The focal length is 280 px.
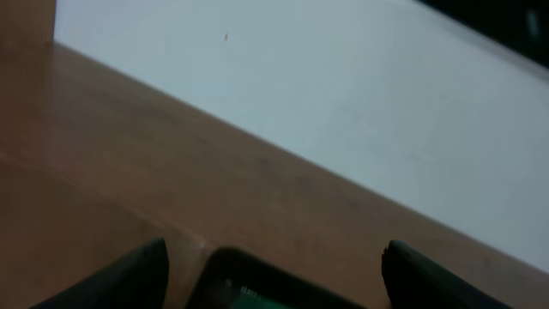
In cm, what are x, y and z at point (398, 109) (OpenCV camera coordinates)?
(24.6, -9.3, 56.3)

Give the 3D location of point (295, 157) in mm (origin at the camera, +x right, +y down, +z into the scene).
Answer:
(42, 5, 621)

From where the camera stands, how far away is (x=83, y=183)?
1.031ft

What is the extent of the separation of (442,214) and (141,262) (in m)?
0.732

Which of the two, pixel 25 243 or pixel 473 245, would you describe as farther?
pixel 473 245

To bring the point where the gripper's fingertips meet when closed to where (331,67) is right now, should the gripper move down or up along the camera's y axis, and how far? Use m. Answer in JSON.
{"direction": "up", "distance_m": 0.204}

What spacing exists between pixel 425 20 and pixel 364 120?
0.207 m

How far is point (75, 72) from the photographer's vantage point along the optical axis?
1.697 feet

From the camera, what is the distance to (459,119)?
0.560 metres

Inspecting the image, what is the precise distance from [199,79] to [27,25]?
0.328 metres

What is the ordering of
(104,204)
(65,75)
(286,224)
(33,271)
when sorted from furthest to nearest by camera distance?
1. (65,75)
2. (286,224)
3. (104,204)
4. (33,271)

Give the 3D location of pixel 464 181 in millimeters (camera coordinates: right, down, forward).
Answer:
(420, 59, 618)

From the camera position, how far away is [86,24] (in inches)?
22.10

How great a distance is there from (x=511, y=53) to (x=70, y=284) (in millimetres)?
722

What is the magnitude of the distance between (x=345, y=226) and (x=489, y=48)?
41.8cm

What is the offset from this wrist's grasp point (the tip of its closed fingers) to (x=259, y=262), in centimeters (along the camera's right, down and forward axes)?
(-1.6, 7.2, 18.0)

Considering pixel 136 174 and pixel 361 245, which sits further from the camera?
pixel 361 245

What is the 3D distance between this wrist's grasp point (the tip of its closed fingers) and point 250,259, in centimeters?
19.3

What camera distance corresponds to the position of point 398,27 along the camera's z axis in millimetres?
502

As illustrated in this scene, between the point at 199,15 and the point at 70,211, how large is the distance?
1.358 ft

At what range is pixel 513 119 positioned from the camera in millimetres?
550

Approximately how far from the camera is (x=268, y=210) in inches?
16.63

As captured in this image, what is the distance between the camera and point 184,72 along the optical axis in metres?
0.578

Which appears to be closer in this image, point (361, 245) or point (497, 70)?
point (361, 245)

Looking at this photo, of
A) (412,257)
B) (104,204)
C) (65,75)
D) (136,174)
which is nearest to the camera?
(412,257)

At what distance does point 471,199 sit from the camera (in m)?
0.637

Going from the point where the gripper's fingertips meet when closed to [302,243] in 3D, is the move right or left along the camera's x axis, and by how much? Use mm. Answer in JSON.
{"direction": "right", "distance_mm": 37}
